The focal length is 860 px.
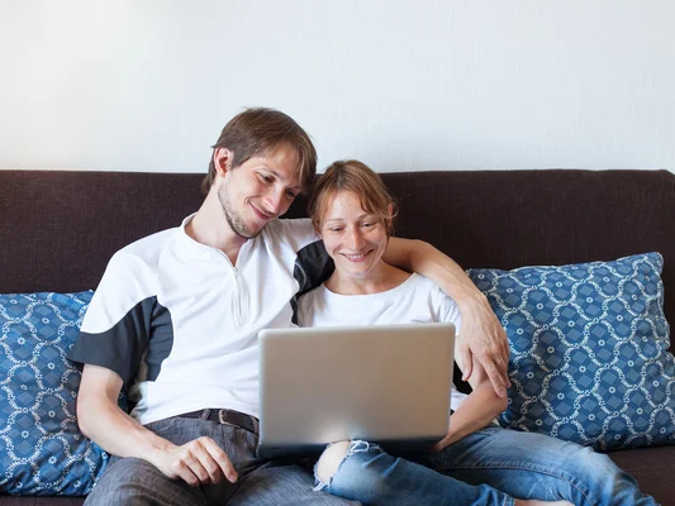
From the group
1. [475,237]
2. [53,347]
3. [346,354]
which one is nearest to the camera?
[346,354]

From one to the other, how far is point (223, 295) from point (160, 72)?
0.69 m

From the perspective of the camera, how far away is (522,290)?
2.07 metres

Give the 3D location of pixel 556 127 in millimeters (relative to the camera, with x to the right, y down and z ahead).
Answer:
(614, -353, 2432)

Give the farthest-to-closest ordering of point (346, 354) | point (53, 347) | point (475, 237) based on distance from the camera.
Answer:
1. point (475, 237)
2. point (53, 347)
3. point (346, 354)

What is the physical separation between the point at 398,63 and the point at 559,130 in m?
0.50

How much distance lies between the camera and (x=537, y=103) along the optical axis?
7.92 ft

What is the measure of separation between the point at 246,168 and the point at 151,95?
502mm

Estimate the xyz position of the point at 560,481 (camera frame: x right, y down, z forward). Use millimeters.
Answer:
(417, 428, 1623)

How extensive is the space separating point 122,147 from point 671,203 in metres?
1.44

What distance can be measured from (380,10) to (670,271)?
1.03 metres

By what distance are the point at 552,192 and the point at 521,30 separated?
49 cm

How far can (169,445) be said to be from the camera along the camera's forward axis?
159 cm

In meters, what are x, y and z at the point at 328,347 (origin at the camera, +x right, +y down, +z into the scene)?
(-0.01, 0.16, 1.45)

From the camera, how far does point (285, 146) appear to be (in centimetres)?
185

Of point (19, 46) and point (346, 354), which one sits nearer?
point (346, 354)

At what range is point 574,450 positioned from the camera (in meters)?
1.67

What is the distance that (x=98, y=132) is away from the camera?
2.19m

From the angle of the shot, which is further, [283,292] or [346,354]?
[283,292]

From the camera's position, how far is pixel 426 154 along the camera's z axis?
237 cm

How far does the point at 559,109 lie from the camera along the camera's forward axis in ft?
7.96

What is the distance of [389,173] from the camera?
2.18 metres

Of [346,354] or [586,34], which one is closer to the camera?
[346,354]
